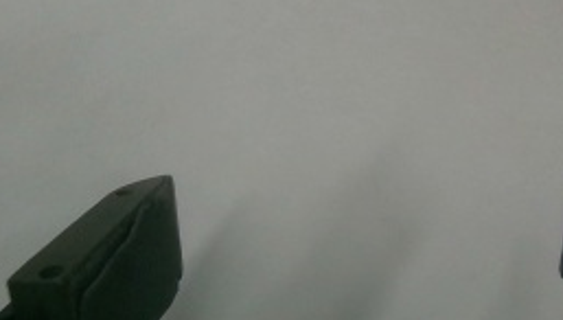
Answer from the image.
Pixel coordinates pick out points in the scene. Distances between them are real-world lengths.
[request] Length of the straight line joining the point at (393, 281) and the point at (531, 42)? Tell me briefly.
[reply] Best guess: 116 millimetres.
[request] i need the depth for the point at (187, 246)
Tell me briefly.
[reply] Close to 127 millimetres.
[request] Can you measure the point at (97, 23) to the point at (106, 255)? Tell me briefly.
[reply] Roughly 104 millimetres.
[request] For this image, determine the depth of the point at (531, 42). Tell me briefly.
[reply] 180 millimetres, roughly.
[request] What depth would a depth sensor at the camera report for the point at (393, 281)? Tell me briefly.
[reply] That's 131 millimetres.
[request] Order the point at (106, 255) and the point at (491, 207) by distance to the camera: which is closest? Tell me briefly.
[reply] Should be the point at (106, 255).
[request] Find the depth of the point at (97, 23). Tell me briefly.
[reply] Estimated at 154 millimetres.
